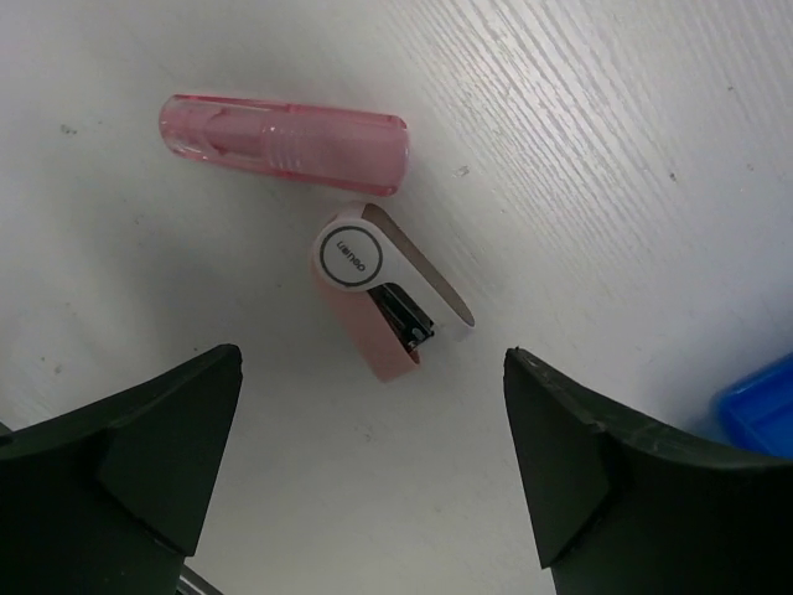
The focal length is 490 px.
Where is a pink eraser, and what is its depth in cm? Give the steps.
Pixel: (345, 149)
Endpoints: (159, 127), (407, 158)
Size in the image = sqrt((407 - 159)**2 + (158 - 127)**2) = 250 px
True size ~ 8.6 cm
Depth = focal length * true size / size in the image = 490 * 8.6 / 250 = 16.9 cm
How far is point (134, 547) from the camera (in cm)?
9.0
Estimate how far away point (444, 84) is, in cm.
15.9
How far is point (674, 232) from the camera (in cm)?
17.6
